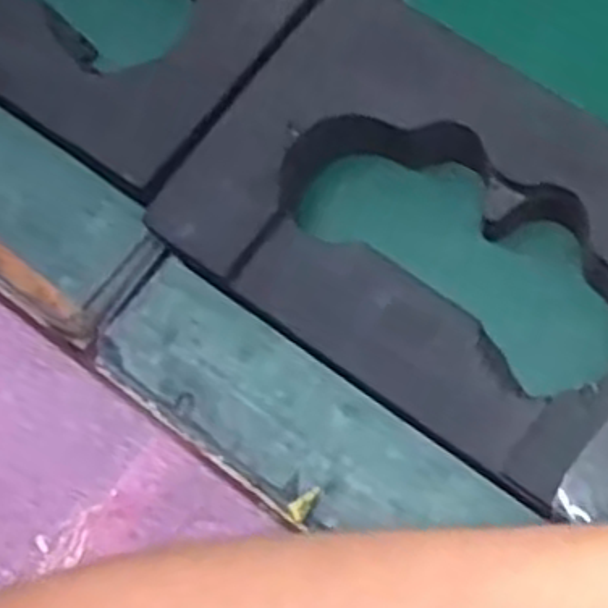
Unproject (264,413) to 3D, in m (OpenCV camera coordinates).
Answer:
(-0.014, 0.040, 0.388)

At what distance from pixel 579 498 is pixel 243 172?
164 mm

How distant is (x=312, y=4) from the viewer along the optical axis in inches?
15.98

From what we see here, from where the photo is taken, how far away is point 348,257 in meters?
0.376

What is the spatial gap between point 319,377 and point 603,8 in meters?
0.187

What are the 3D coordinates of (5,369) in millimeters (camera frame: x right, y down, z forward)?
(-132, 30, 501)

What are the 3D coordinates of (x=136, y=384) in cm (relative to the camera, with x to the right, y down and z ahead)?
(-6.0, 2.9, 39.9)

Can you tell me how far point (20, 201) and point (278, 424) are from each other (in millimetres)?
138

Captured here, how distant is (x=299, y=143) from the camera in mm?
384

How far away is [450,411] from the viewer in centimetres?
35.2

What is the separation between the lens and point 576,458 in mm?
336

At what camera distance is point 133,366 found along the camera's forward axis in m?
0.401

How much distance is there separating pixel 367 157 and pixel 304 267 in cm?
5.8

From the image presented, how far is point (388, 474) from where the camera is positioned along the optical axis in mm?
375

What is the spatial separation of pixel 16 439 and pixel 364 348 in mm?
207

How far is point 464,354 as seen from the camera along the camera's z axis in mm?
359

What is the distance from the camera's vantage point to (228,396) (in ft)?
1.286
